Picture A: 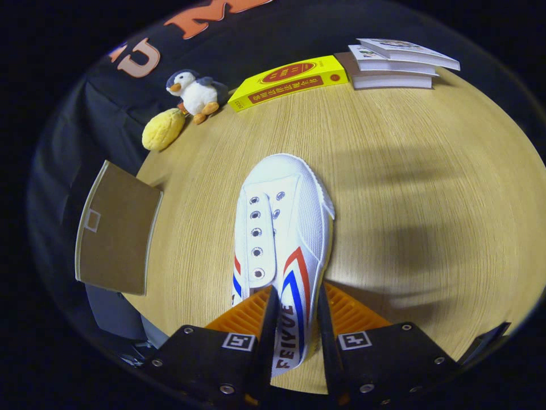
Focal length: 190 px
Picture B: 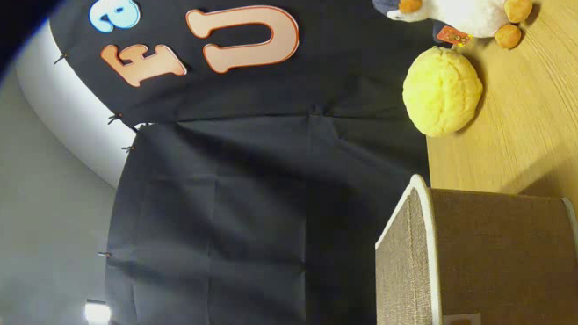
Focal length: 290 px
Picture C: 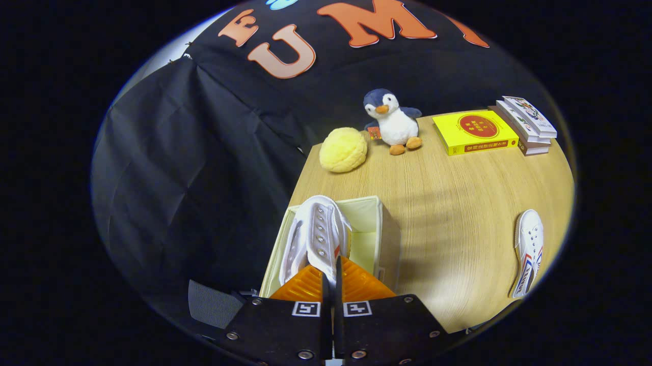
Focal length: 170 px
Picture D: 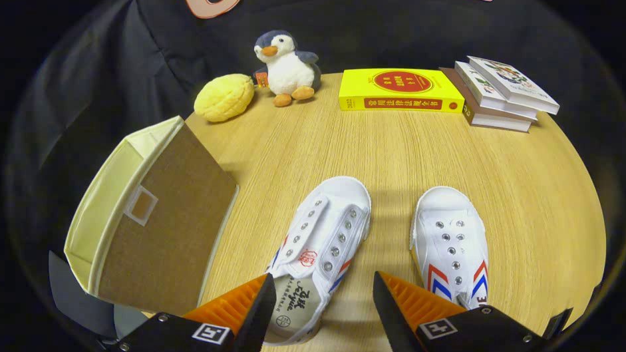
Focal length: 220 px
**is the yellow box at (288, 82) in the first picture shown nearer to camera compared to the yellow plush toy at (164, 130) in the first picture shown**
yes

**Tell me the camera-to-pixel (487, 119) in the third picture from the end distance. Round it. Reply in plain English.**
Its depth is about 37 cm.

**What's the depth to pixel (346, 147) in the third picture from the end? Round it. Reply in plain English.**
The depth is 104 cm.

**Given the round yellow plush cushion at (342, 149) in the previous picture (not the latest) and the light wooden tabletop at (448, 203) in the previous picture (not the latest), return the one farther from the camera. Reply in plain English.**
The round yellow plush cushion, it's more distant.

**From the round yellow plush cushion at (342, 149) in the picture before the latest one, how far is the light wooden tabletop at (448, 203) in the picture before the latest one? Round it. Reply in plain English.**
Somewhere around 33 cm.

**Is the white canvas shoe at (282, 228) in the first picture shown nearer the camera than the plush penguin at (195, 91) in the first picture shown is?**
yes

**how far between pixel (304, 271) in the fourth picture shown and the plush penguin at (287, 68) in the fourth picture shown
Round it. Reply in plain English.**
About 48 cm.

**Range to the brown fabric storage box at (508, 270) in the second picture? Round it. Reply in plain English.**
13 cm, roughly.

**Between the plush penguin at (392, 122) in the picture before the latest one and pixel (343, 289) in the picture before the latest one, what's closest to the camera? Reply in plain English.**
It's pixel (343, 289) in the picture before the latest one.

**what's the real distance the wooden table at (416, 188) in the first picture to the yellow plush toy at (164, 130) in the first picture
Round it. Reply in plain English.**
Somewhere around 65 cm.

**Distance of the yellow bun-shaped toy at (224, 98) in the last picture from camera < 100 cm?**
yes

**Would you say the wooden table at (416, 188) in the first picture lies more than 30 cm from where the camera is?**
no

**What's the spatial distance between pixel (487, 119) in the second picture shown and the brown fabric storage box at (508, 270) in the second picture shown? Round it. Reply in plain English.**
~34 cm

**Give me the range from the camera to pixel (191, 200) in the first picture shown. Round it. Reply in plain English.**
The depth is 31 cm.

